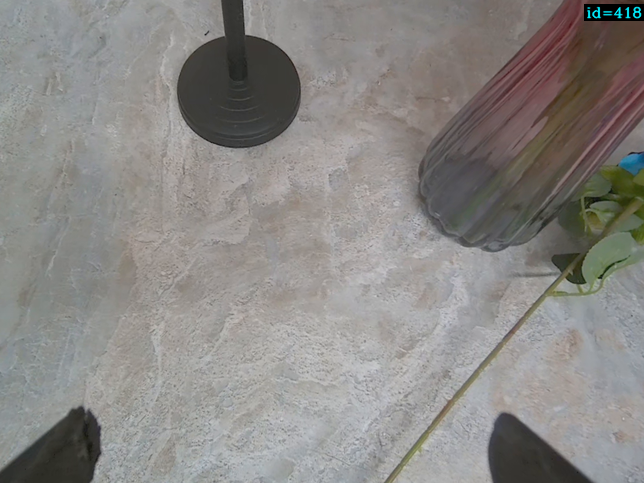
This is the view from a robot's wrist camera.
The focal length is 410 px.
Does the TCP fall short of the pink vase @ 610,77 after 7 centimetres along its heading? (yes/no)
Yes

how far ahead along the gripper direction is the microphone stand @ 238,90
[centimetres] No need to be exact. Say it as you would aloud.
Thirty centimetres

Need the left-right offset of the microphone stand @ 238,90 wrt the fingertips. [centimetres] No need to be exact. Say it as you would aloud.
Left five centimetres

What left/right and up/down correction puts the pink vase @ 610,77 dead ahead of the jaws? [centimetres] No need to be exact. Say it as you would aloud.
Right fifteen centimetres; up five centimetres

